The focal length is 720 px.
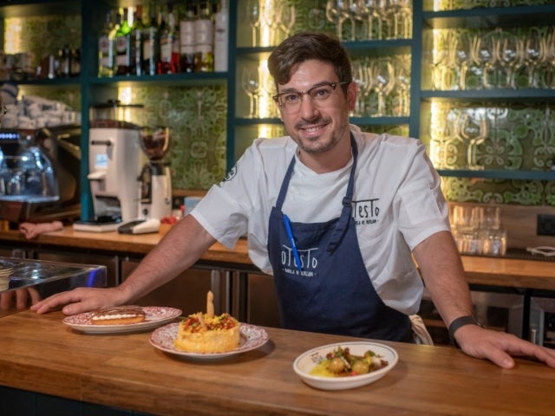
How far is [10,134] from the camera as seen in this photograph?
157 inches

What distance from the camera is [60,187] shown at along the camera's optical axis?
13.6ft

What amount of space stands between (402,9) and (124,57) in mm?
1660

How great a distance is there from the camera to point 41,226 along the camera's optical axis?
382cm

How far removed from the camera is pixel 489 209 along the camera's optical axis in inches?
141

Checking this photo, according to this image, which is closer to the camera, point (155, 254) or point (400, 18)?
point (155, 254)

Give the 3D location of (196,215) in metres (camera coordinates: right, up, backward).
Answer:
(-0.26, -0.02, -2.28)

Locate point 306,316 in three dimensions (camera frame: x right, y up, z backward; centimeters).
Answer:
(9, -33, -216)

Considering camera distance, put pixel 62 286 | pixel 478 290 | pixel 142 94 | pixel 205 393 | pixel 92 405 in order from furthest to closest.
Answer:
pixel 142 94 > pixel 478 290 > pixel 62 286 > pixel 92 405 > pixel 205 393

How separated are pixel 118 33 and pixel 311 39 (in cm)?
261

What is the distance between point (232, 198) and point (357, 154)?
1.39 feet

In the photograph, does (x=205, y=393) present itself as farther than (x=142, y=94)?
No

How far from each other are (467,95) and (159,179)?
172 cm

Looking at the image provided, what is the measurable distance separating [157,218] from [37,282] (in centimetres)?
201

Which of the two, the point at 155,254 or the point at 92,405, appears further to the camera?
the point at 155,254

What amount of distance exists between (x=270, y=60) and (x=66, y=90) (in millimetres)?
3073

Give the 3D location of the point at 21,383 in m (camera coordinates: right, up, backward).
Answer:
(-0.54, -0.37, -1.52)

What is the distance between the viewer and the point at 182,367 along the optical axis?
1492 millimetres

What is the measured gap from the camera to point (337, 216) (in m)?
2.17

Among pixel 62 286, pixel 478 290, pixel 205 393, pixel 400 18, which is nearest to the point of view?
pixel 205 393

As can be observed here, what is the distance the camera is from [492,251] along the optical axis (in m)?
3.31

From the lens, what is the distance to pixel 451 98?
3.52 metres

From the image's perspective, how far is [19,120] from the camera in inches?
165
